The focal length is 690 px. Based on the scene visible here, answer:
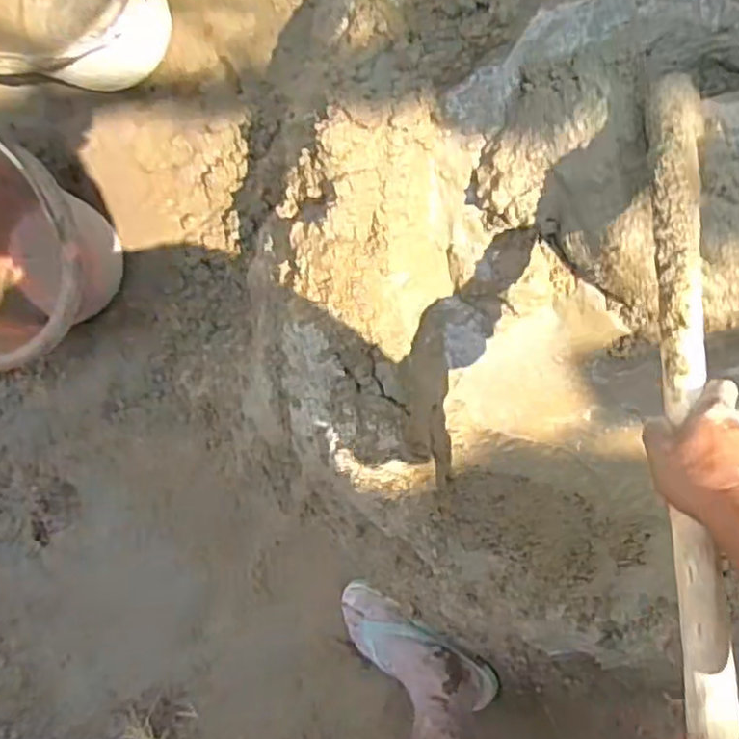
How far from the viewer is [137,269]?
115.2 centimetres

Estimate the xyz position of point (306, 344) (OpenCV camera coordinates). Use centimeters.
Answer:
(-6.5, -2.7, 80.0)

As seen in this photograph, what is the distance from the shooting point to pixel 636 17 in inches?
28.73

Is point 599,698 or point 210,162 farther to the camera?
point 210,162

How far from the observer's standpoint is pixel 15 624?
1.34m

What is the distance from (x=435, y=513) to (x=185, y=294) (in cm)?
57.8

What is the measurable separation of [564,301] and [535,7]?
0.33 metres

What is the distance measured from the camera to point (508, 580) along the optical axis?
30.13 inches

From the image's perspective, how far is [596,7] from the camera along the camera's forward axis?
2.416 ft

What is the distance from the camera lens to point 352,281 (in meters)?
0.79

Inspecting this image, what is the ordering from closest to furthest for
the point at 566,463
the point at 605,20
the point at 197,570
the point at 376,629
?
the point at 605,20, the point at 566,463, the point at 376,629, the point at 197,570

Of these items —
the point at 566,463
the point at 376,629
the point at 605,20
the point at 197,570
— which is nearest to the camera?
the point at 605,20

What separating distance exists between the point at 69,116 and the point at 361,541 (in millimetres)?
775

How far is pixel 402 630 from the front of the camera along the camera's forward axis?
104.0 cm

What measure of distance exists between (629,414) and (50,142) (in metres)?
0.95

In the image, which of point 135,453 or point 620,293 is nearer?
point 620,293

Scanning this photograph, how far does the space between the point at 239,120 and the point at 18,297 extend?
0.44 m

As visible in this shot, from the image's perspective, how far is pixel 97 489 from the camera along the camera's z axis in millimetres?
1241

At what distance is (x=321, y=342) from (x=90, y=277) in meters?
0.50

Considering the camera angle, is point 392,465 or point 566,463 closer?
point 392,465

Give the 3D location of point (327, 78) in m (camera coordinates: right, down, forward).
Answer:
(-0.040, -0.313, 0.772)

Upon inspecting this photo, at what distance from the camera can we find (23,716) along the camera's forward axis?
4.436ft

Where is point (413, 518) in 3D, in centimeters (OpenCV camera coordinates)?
(5.4, 17.2, 78.8)
